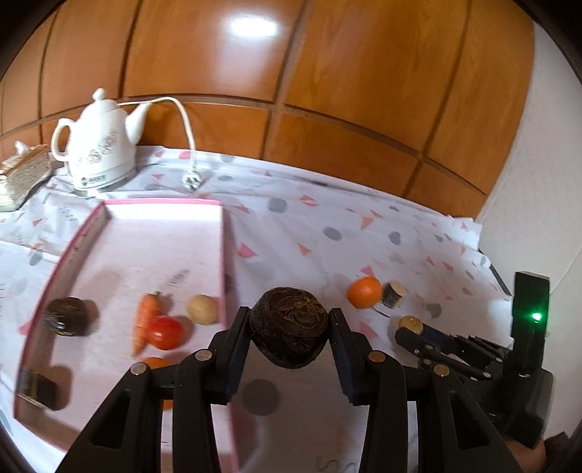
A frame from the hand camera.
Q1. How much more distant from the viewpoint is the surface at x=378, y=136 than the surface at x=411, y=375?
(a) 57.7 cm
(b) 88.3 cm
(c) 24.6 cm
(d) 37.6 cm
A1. (d)

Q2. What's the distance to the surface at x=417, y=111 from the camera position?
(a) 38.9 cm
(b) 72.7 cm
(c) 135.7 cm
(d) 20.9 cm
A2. (a)

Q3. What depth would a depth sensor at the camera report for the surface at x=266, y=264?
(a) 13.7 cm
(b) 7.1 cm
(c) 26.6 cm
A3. (c)

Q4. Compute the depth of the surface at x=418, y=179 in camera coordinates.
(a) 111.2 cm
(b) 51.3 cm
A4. (b)

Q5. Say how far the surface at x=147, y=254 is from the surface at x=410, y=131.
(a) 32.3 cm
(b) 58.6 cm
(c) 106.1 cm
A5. (b)

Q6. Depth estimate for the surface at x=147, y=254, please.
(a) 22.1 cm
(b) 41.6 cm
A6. (a)

